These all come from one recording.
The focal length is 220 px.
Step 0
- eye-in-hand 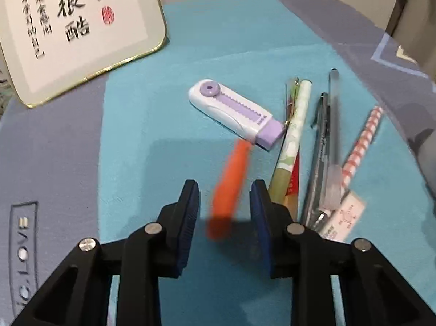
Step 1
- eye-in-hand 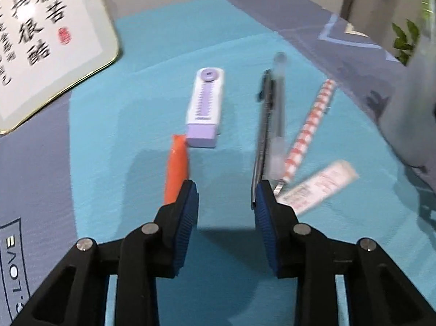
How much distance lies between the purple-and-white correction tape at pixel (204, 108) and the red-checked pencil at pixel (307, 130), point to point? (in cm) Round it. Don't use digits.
Eight centimetres.

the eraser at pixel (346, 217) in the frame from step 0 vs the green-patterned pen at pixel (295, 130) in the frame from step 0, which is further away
The green-patterned pen.

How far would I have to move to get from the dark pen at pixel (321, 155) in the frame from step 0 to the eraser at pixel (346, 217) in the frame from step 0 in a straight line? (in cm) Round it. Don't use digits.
Five centimetres.

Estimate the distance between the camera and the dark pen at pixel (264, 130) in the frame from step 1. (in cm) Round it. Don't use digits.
Sixteen centimetres.

